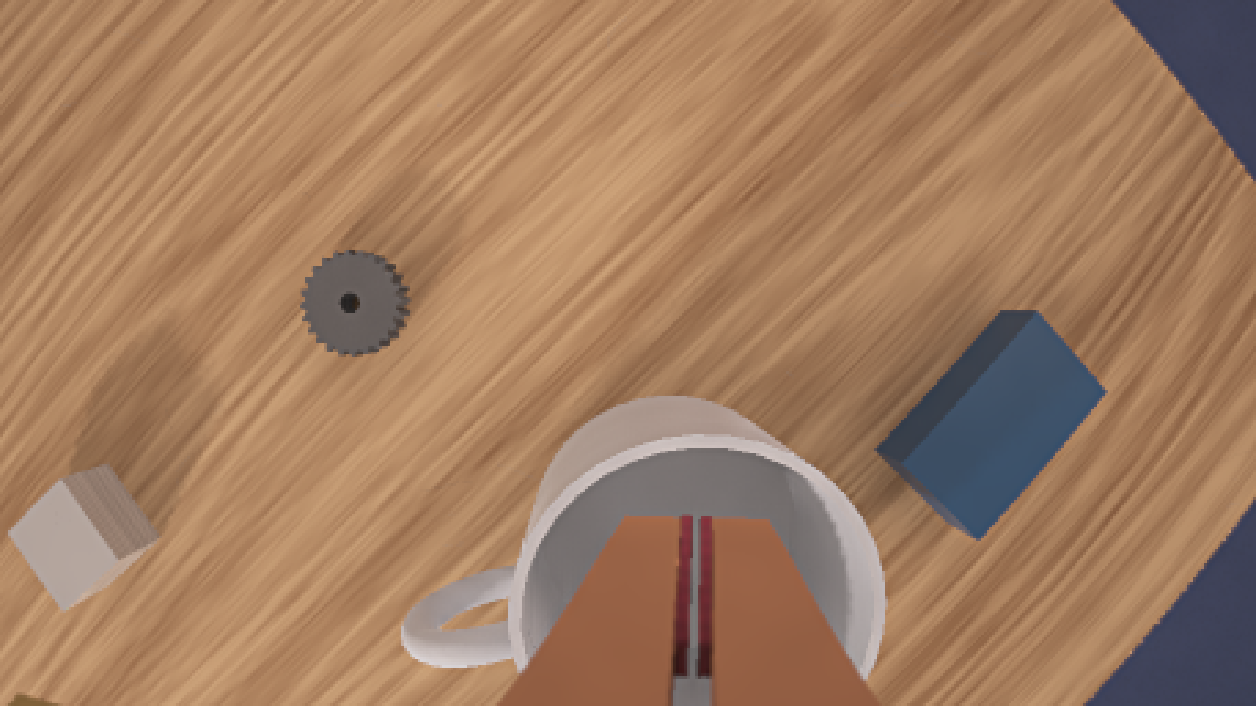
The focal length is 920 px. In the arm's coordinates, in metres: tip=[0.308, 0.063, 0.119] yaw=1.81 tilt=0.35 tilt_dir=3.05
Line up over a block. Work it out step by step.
Block: pixel (993, 421)
Going straight down, the gripper lands at: (628, 381)
Error right in the picture ≈ 0.117 m
Error up in the picture ≈ -0.011 m
Picture right, in the arm's axes = (cos(yaw), sin(yaw)) = (cos(1.81), sin(1.81)) = (-0.237, 0.972)
Picture up, in the arm's axes = (-sin(yaw), cos(yaw)) = (-0.972, -0.237)
Move = error right · picture right + error up · picture up = 0.117 · (-0.237, 0.972) + (-0.011) · (-0.972, -0.237) = (-0.017, 0.116) m
New position = tip + move = (0.308, 0.063) + (-0.017, 0.116) = (0.291, 0.179) m
Length of the move = √((-0.017)² + 0.116²) = 0.117 m
Lined up before moving (within 0.02 m)? 0.117 ≥ 0.02, so no
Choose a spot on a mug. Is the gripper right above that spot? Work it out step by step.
Mug: pixel (663, 493)
Going straight down, the gripper lands at: (628, 381)
Error right in the picture ≈ 0.013 m
Error up in the picture ≈ -0.037 m
Picture right, in the arm's axes = (cos(yaw), sin(yaw)) = (cos(1.81), sin(1.81)) = (-0.237, 0.972)
Picture up, in the arm's axes = (-sin(yaw), cos(yaw)) = (-0.972, -0.237)
Move = error right · picture right + error up · picture up = 0.013 · (-0.237, 0.972) + (-0.037) · (-0.972, -0.237) = (0.033, 0.021) m
New position = tip + move = (0.308, 0.063) + (0.033, 0.021) = (0.341, 0.084) m
Length of the move = √(0.033² + 0.021²) = 0.039 m
Lined up (within 0.02 m)? 0.039 ≥ 0.02, so no
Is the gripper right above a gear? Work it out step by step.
Gear: pixel (336, 303)
Going straight down, the gripper lands at: (628, 381)
Error right in the picture ≈ -0.094 m
Error up in the picture ≈ 0.024 m
Picture right, in the arm's axes = (cos(yaw), sin(yaw)) = (cos(1.81), sin(1.81)) = (-0.237, 0.972)
Picture up, in the arm's axes = (-sin(yaw), cos(yaw)) = (-0.972, -0.237)
Move = error right · picture right + error up · picture up = -0.094 · (-0.237, 0.972) + 0.024 · (-0.972, -0.237) = (-0.001, -0.097) m
New position = tip + move = (0.308, 0.063) + (-0.001, -0.097) = (0.307, -0.034) m
Length of the move = √((-0.001)² + (-0.097)²) = 0.097 m
Lined up (within 0.02 m)? 0.097 ≥ 0.02, so no
